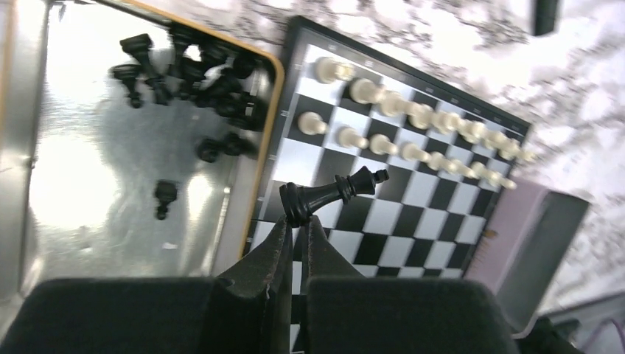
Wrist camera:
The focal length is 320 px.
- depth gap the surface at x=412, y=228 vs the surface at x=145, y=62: 12.8 centimeters.
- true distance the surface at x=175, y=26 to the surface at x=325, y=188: 12.6 centimeters.
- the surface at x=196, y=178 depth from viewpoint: 22.1 centimeters.
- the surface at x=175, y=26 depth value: 17.4 centimeters.
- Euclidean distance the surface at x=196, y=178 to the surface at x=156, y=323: 20.3 centimeters.
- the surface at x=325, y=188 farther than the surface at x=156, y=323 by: 10.3 centimeters.
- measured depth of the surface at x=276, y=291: 6.7 centimeters.
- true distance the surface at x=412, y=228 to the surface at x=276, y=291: 25.9 centimeters.
